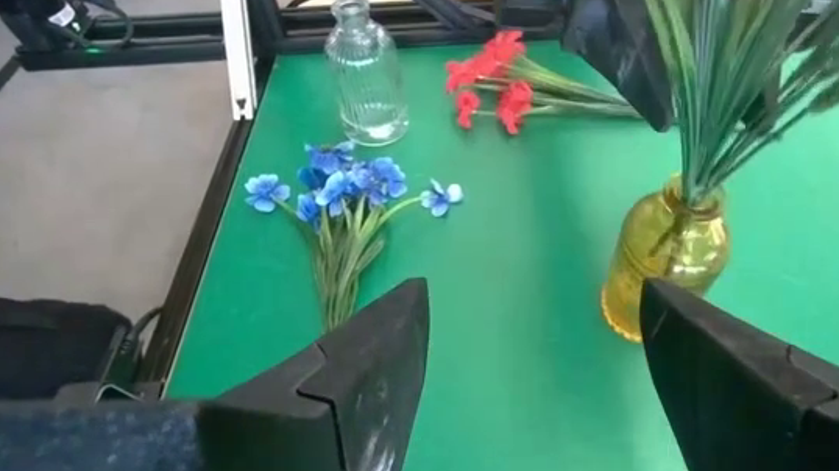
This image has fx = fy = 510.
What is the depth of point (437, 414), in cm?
32.7
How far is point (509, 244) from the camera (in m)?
0.41
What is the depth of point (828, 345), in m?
0.35
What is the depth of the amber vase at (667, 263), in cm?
28.2
